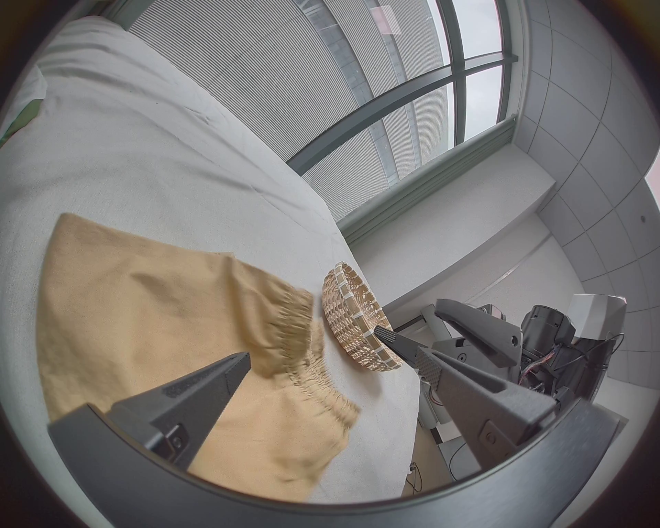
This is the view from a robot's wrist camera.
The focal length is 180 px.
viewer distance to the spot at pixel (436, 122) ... 115cm.
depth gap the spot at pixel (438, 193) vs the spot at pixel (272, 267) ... 141cm.
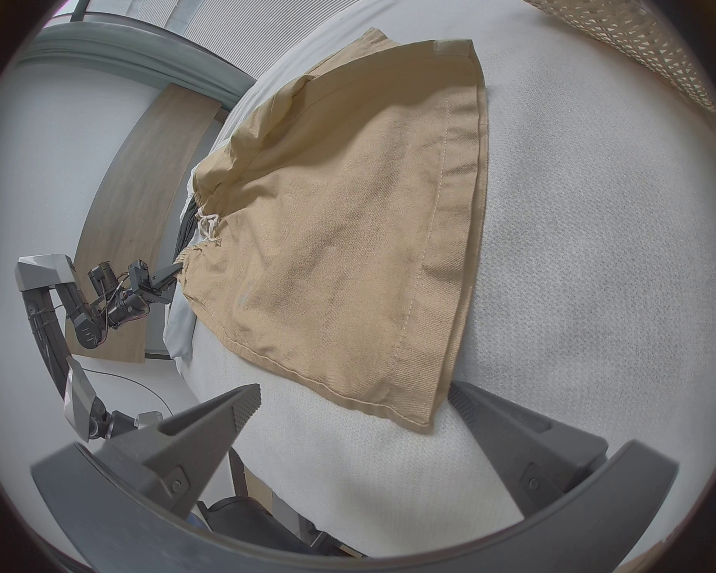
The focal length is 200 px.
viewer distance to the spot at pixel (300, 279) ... 15cm.
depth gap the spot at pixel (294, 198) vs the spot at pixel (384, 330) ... 8cm.
